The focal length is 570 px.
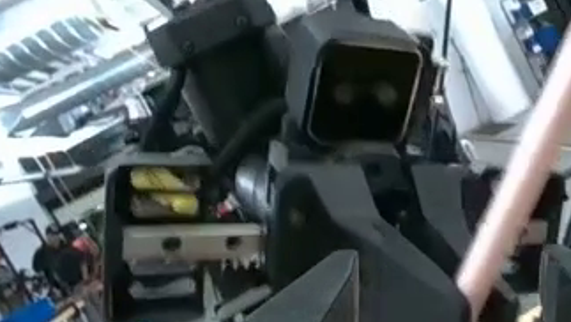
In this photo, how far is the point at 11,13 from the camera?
15.173ft

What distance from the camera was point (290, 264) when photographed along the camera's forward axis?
197 millimetres

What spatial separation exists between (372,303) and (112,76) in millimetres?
5826

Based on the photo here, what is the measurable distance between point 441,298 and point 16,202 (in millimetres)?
5805

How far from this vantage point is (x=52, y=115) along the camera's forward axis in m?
5.684

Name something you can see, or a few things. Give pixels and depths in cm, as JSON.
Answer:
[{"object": "pale pen", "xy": [529, 177], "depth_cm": 13.8}]

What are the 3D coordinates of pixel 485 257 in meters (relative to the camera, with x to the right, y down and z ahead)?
(0.054, 0.026, 0.147)

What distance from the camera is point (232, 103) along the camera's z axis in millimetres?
282

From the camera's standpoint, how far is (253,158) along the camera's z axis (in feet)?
0.893

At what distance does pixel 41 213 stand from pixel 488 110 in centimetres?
422.2

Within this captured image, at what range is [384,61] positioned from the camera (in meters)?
0.219

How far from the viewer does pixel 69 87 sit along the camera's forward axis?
5.693 meters

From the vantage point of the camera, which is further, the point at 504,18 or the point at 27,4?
the point at 504,18

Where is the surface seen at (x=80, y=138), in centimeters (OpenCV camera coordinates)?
(-183.7, -20.2, 568.6)

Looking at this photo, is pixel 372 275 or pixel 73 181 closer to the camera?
pixel 372 275

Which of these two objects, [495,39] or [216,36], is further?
[495,39]

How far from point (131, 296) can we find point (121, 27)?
5060 millimetres

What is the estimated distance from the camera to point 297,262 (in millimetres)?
196
